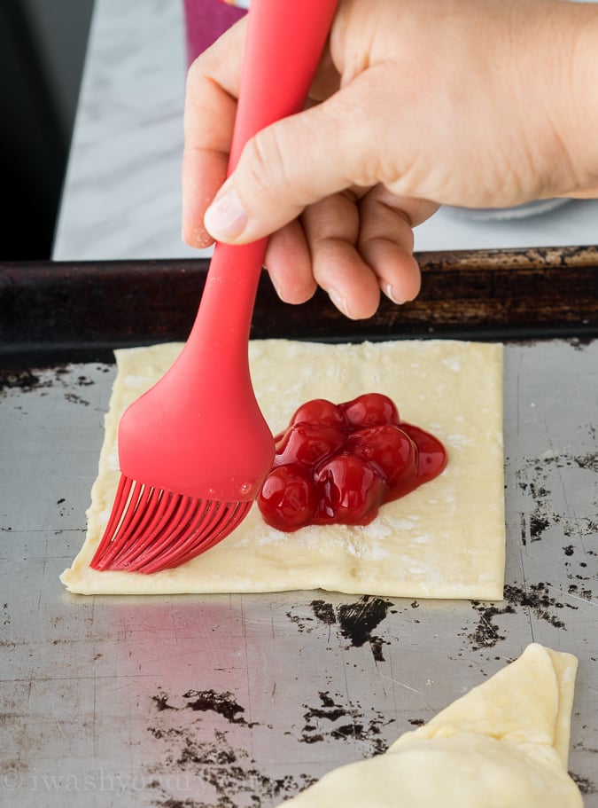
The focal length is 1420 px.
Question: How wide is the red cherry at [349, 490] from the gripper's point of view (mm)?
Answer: 20

